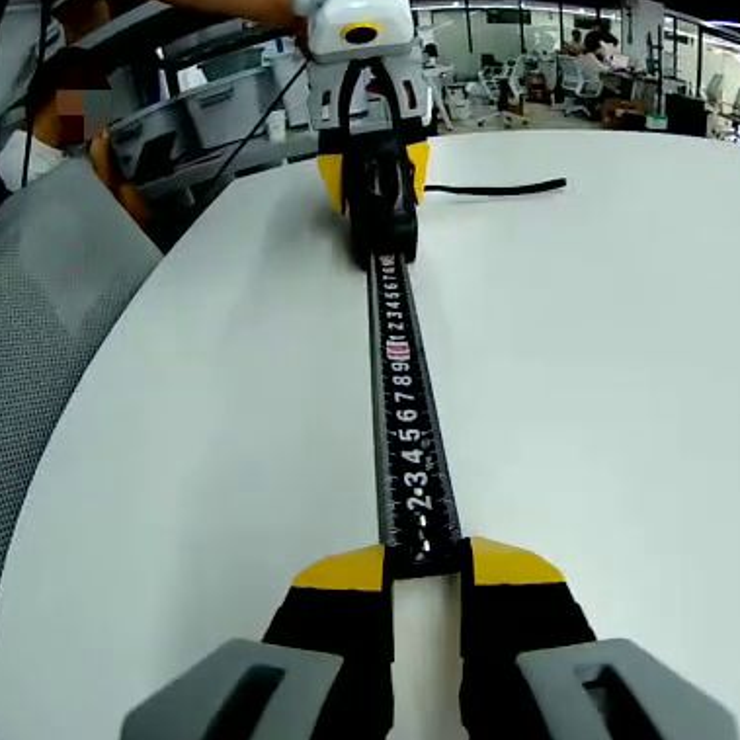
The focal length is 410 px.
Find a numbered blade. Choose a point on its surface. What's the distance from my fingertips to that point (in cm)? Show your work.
Where the fingertips would meet: pixel (446, 537), depth ~ 12.5 cm
Numbered blade: pixel (414, 483), depth ~ 13.7 cm
Ahead = object depth - fingertip depth = 13.7 - 12.5 = 1.2 cm
Right of the fingertips ~ -1.1 cm
Down from the fingertips ~ -1.6 cm
Distance = sqrt(ahead**2 + right**2 + down**2) = sqrt(1.2**2 + (-1.1)**2 + (-1.6)**2) = 2.3 cm
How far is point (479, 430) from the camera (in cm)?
16.6
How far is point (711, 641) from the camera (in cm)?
8.5
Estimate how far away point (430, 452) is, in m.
0.15
